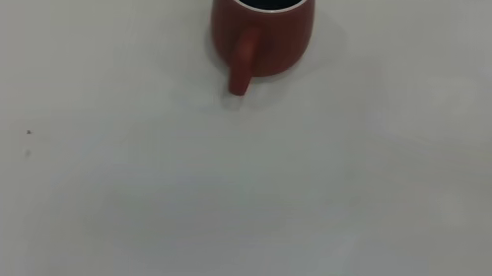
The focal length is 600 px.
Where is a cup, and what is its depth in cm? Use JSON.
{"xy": [263, 17], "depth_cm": 49.6}
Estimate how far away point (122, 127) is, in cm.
54.0
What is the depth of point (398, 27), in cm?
60.2
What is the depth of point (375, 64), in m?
0.58
